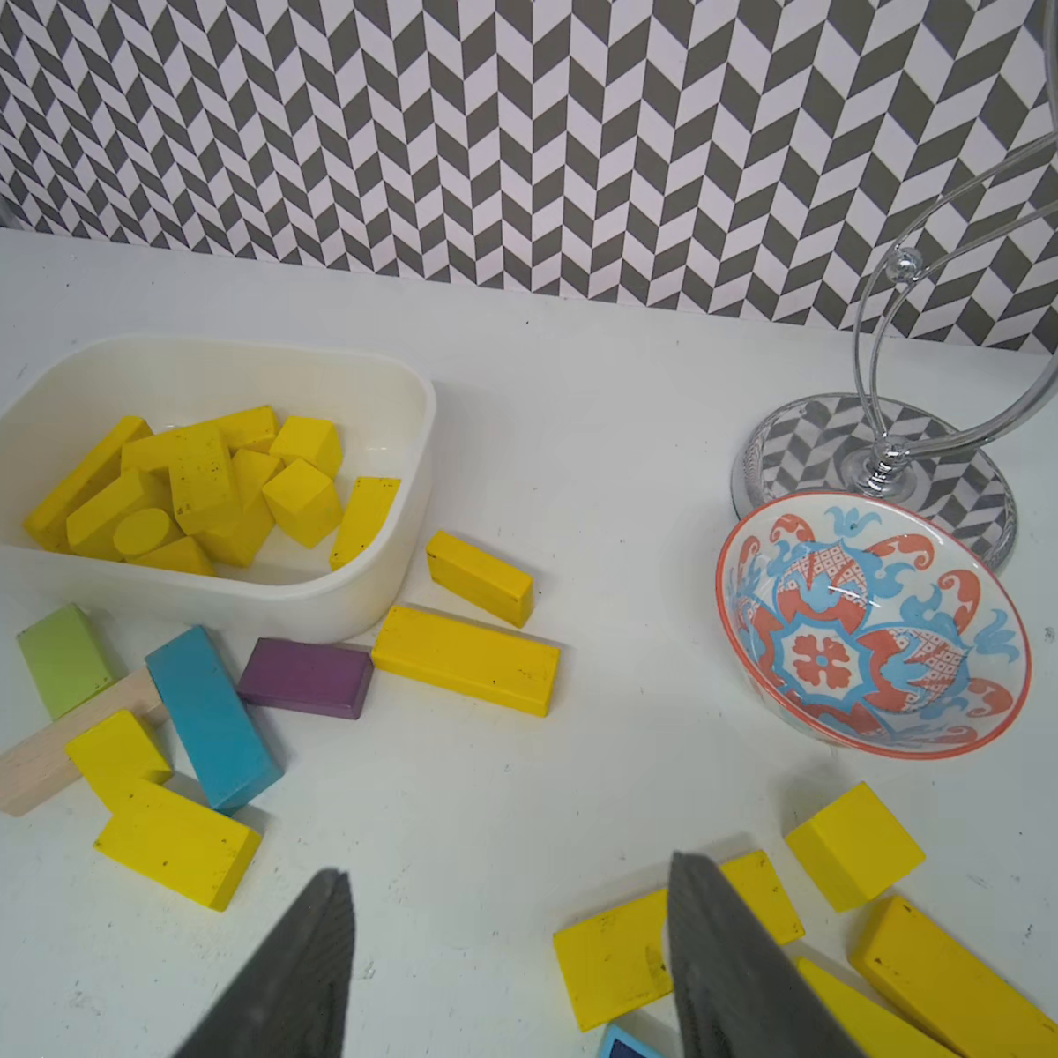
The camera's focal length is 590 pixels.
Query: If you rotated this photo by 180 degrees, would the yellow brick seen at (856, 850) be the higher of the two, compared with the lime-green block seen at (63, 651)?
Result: Yes
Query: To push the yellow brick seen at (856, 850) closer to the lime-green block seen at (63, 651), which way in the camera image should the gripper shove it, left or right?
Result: Left
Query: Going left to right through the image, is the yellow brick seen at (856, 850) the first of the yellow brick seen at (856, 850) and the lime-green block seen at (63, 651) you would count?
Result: No
